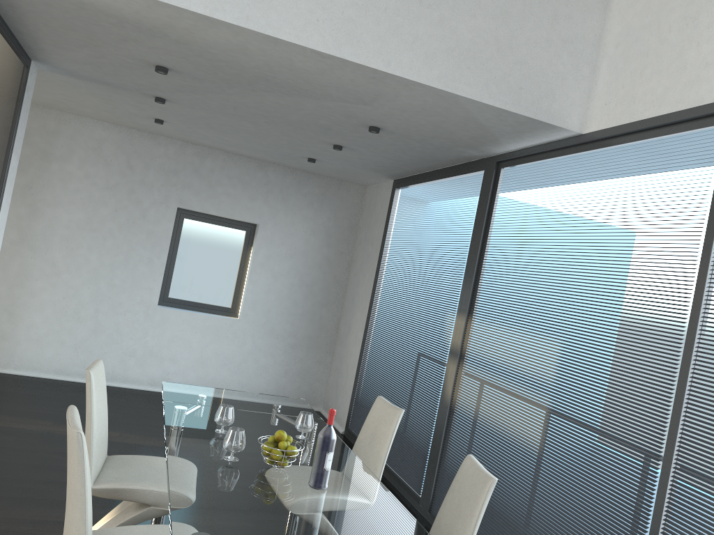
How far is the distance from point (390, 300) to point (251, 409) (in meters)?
2.57

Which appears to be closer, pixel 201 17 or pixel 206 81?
pixel 201 17

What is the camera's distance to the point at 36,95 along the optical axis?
572 cm

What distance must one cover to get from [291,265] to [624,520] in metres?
4.86

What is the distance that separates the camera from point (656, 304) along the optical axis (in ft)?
9.50

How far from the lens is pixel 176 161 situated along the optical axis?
6.64m

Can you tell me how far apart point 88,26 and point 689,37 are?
124 inches

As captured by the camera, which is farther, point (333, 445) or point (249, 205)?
point (249, 205)

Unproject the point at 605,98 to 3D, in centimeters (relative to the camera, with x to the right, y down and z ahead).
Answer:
(140, -95, 348)

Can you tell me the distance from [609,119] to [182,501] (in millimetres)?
2878

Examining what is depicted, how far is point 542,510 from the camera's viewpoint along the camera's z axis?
3.33m

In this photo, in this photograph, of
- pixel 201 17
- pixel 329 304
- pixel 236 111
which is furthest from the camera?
pixel 329 304

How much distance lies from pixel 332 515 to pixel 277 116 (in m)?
3.20

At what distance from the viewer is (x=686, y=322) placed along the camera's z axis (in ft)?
8.81

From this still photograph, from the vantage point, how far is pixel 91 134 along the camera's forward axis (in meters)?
6.37

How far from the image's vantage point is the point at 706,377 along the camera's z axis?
2.53 meters

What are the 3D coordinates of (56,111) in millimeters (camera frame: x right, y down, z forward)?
(-3041, -1582, 6251)

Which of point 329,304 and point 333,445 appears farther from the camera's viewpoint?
point 329,304

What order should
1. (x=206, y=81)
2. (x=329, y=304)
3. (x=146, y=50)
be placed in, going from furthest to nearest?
(x=329, y=304) → (x=206, y=81) → (x=146, y=50)

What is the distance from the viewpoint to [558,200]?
3709mm

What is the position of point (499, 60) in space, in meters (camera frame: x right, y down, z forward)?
(0.79, -1.14, 3.42)

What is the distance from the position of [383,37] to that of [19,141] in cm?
297

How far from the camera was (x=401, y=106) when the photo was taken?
149 inches
